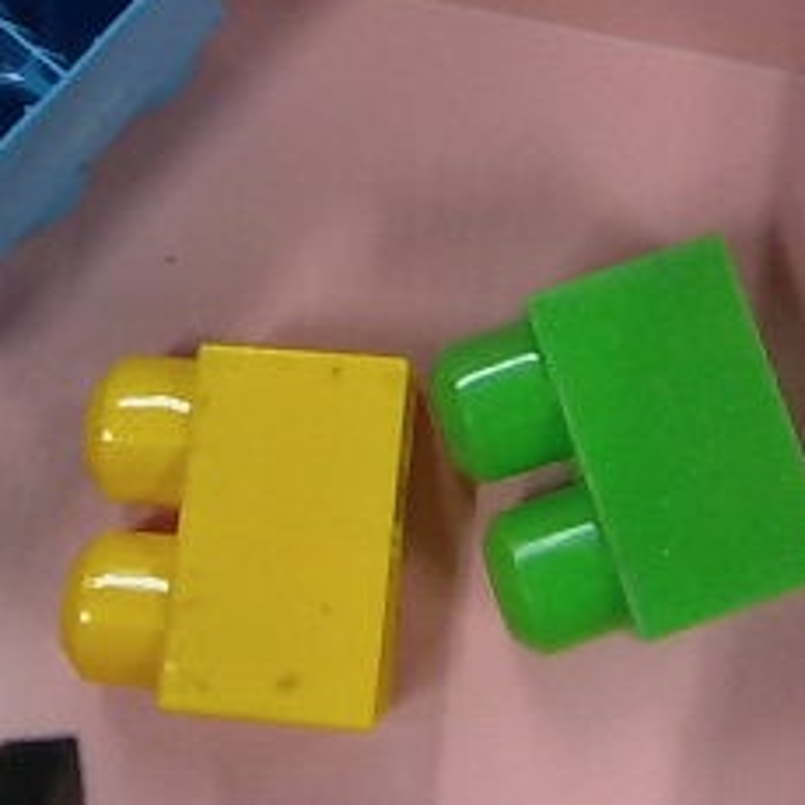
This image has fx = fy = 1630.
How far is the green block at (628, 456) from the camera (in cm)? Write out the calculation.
True size ≈ 6.2 cm
Edges: (571, 285), (685, 627)
Apparent size = √((685 − 571)² + (627 − 285)²) = 360 px
Depth = focal length × true size ÷ apparent size = 1630 × 6.2 ÷ 360 = 28.1 cm
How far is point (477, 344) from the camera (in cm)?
29.7
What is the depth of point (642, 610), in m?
0.279
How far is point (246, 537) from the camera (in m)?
0.280
